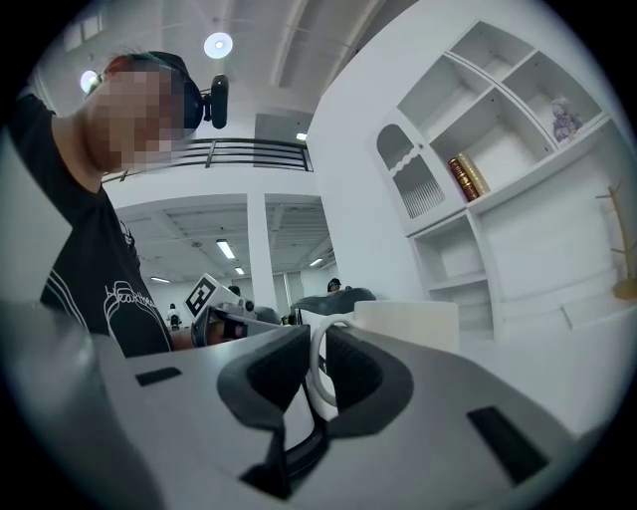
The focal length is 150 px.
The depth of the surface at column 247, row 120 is 2.50 m.
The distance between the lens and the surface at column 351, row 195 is 1.41 m.
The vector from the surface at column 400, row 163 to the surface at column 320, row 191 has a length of 1.51 m.
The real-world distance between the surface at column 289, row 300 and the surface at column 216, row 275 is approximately 2.89 m.
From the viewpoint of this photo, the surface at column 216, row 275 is 4.90 m away.
